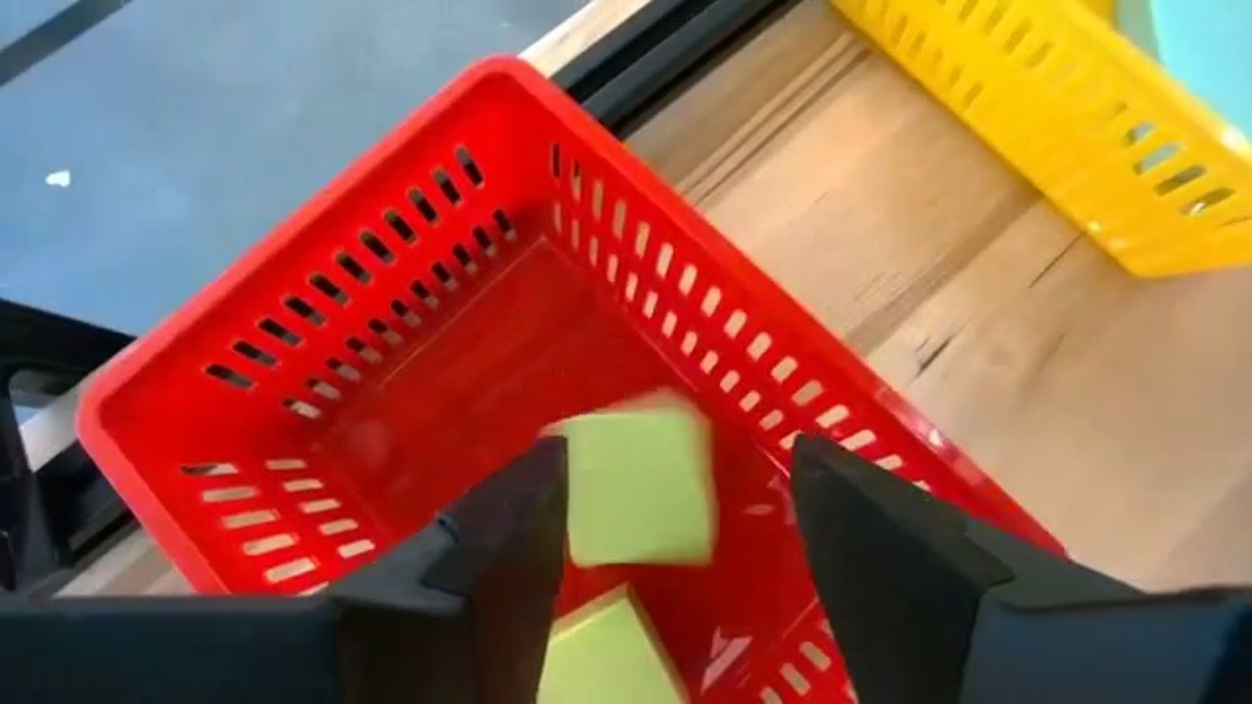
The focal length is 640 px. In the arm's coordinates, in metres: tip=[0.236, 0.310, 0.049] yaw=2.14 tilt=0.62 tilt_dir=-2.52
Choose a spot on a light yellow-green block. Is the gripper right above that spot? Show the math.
Light yellow-green block: at (630, 487)
Where the gripper would land: (685, 476)
Offset right in the picture ~ -0.011 m
Offset up in the picture ~ -0.002 m
Picture right, in the arm's axes = (cos(yaw), sin(yaw)) = (cos(2.14), sin(2.14)) = (-0.539, 0.842)
Picture up, in the arm's axes = (-sin(yaw), cos(yaw)) = (-0.842, -0.539)
Move = offset right * picture right + offset up * picture up = -0.011 * (-0.539, 0.842) + (-0.002) * (-0.842, -0.539) = (0.008, -0.008) m
Target = tip + move = (0.236, 0.310) + (0.008, -0.008) = (0.244, 0.302) m
Length of the move = sqrt(0.008**2 + (-0.008)**2) = 0.011 m
Lined up (within 0.02 m)? 0.011 < 0.02, so yes
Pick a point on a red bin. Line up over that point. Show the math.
Red bin: at (294, 392)
Where the gripper would land: (685, 476)
Offset right in the picture ~ -0.095 m
Offset up in the picture ~ 0.023 m
Picture right, in the arm's axes = (cos(yaw), sin(yaw)) = (cos(2.14), sin(2.14)) = (-0.539, 0.842)
Picture up, in the arm's axes = (-sin(yaw), cos(yaw)) = (-0.842, -0.539)
Move = offset right * picture right + offset up * picture up = -0.095 * (-0.539, 0.842) + 0.023 * (-0.842, -0.539) = (0.032, -0.092) m
Target = tip + move = (0.236, 0.310) + (0.032, -0.092) = (0.268, 0.218) m
Length of the move = sqrt(0.032**2 + (-0.092)**2) = 0.097 m
Already lined up (within 0.02 m)? 0.097 >= 0.02, so no
